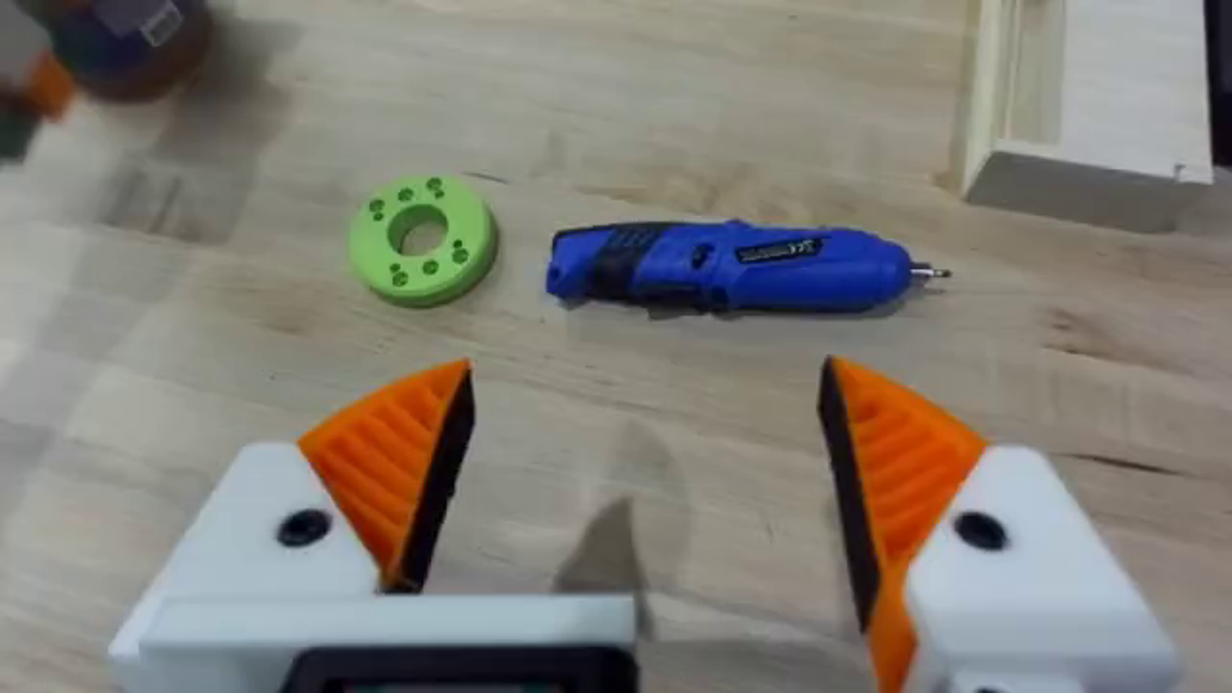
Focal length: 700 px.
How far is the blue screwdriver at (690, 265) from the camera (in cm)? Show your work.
Actual span ~ 22.1 cm
Endpoints: (549, 265), (930, 265)
Apparent span = 930 - 549 = 381 px
Distance from the camera = focal length * actual span / apparent span = 700 * 22.1 / 381 = 40.6 cm
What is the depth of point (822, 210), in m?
0.44
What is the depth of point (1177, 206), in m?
0.40
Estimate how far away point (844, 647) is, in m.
0.35
